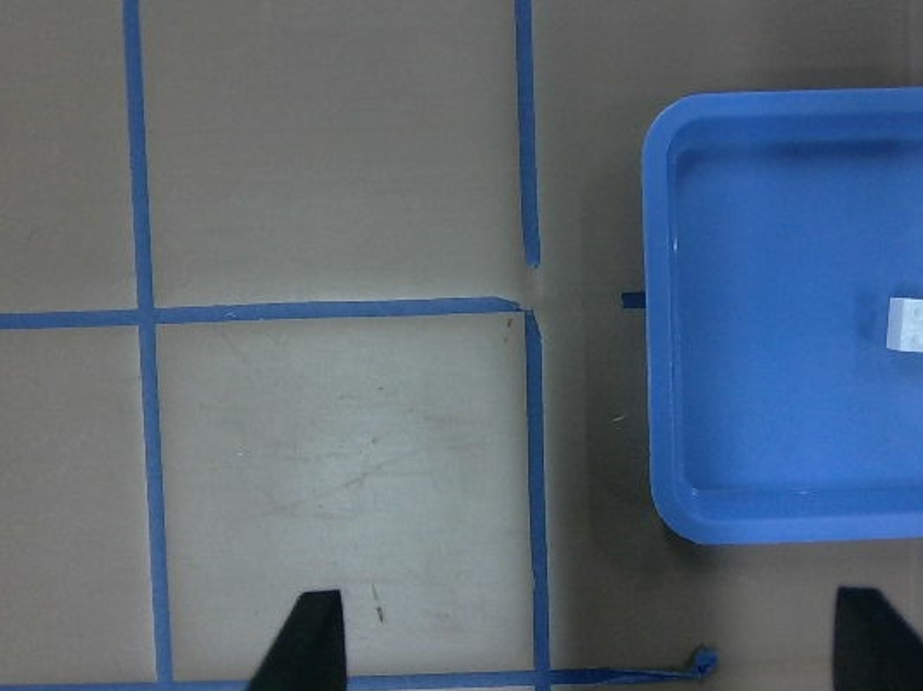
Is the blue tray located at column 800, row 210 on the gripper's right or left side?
Looks like right.
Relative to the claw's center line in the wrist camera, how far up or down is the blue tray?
Approximately 80 mm up.
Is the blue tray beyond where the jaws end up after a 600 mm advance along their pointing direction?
No.
